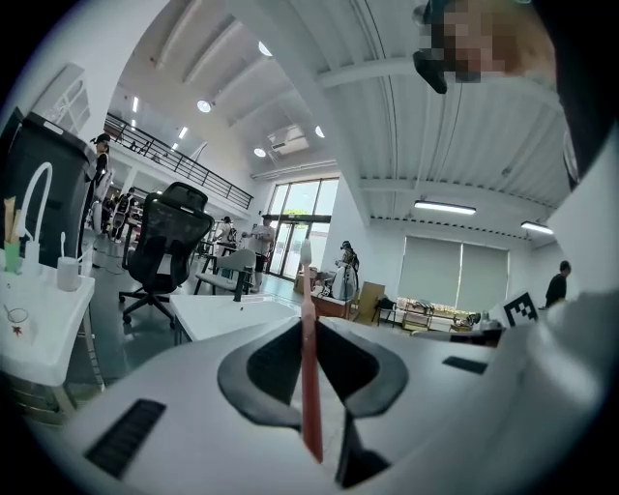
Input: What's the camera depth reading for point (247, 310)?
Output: About 0.69 m.
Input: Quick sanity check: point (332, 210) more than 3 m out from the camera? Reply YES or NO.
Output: YES
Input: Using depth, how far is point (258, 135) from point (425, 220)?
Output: Approximately 6.66 m.
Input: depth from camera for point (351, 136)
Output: I'd estimate 1.66 m.
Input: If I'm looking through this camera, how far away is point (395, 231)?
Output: Around 3.89 m.
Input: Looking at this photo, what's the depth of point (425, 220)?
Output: 3.37 m or so.
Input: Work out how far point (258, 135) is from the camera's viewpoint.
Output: Estimated at 4.95 m.
